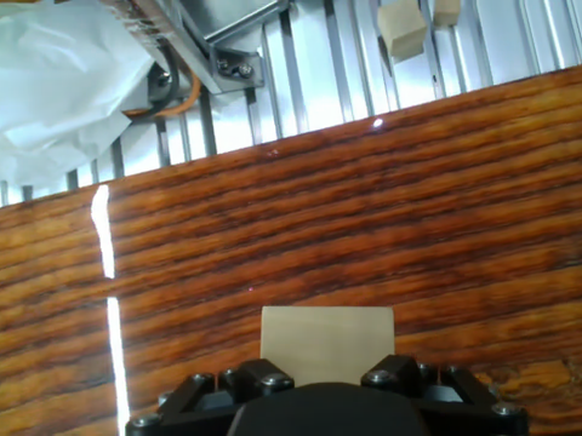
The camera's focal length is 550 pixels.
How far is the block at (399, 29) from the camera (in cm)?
42.8
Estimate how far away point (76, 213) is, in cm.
46.0
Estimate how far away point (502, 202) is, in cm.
44.4
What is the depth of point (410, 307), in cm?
43.6
